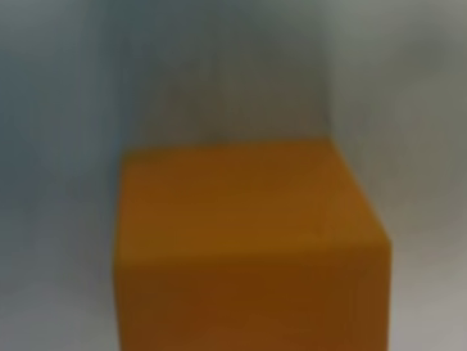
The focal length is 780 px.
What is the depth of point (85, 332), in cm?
15.5
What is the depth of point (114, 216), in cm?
14.7
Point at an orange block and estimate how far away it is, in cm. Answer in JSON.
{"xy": [303, 314], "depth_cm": 11.4}
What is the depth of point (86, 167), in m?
0.142
